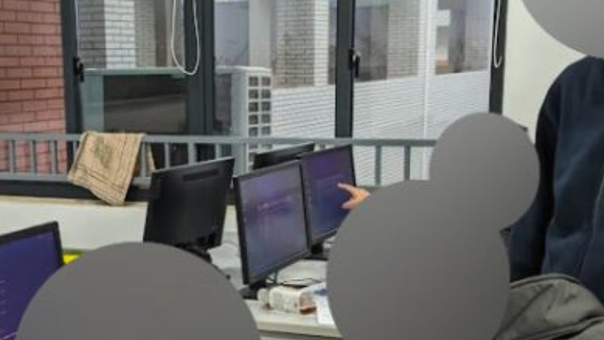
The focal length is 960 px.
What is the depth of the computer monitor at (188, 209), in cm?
313.3
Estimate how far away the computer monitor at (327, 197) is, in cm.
359.8
